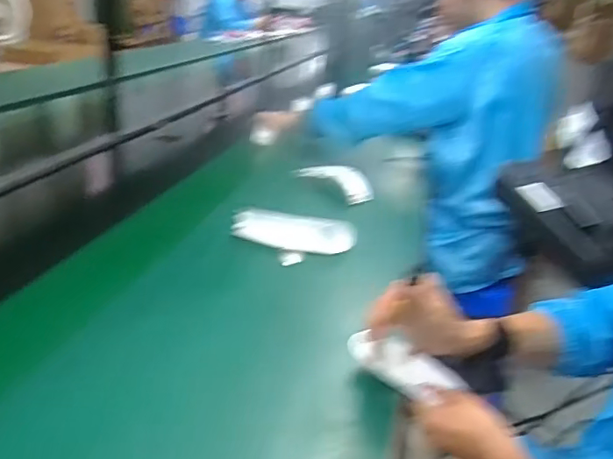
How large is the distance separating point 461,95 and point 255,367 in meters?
0.883

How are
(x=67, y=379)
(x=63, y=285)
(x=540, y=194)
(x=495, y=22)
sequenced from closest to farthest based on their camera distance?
(x=540, y=194) → (x=67, y=379) → (x=63, y=285) → (x=495, y=22)

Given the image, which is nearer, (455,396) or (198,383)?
(455,396)

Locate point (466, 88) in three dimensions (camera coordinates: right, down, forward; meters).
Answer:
(0.380, -0.337, 1.293)

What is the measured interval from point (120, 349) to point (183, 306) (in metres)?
0.104

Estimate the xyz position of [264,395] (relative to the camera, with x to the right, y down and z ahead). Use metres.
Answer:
(-0.055, 0.217, 0.707)

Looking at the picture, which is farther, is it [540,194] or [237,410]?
[237,410]

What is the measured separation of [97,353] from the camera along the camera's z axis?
681 millimetres

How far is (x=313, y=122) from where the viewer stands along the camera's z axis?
4.773 ft

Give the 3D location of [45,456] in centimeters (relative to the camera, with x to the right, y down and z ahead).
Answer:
(-29.9, 26.1, 62.1)

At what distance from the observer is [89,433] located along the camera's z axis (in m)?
0.652

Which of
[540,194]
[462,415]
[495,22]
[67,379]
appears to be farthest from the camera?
[495,22]

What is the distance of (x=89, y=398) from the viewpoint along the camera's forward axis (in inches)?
26.07

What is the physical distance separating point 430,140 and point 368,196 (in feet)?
1.070

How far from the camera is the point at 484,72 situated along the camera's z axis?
4.143 ft

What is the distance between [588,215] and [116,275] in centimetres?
62.7

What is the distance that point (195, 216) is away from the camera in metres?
1.036

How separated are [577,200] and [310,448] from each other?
46.5 cm

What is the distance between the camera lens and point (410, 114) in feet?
4.471

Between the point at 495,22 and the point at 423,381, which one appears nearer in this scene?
the point at 423,381

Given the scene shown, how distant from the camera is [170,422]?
0.688 meters

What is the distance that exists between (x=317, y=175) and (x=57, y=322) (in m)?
0.631

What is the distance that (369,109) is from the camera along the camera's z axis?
1.372 meters
